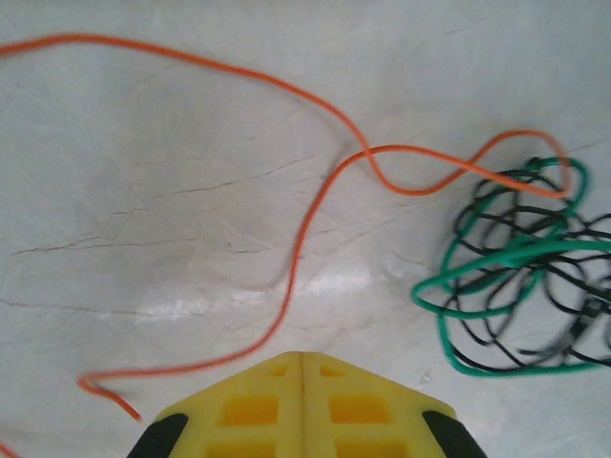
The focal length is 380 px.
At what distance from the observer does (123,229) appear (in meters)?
0.11

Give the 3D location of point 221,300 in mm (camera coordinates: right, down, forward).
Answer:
(-26, 23, 124)

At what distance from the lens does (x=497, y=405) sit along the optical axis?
188 millimetres

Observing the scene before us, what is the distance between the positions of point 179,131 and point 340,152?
0.05 meters

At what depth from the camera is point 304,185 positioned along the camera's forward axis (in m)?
0.12

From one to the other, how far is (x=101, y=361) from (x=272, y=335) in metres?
0.06

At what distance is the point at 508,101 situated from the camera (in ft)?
0.43

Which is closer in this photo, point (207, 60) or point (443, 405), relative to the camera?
point (443, 405)

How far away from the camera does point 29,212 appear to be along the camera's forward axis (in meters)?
0.10

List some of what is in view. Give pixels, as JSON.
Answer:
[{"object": "cables", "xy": [520, 267]}]

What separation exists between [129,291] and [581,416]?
25.4 cm

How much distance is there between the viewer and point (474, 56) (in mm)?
123

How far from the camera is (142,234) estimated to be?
110mm

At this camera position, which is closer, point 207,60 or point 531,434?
point 207,60

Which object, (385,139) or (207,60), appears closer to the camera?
(207,60)

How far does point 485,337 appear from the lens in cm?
16.9

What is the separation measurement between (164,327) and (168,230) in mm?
33

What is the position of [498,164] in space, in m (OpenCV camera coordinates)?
(0.075, -0.025, 0.140)
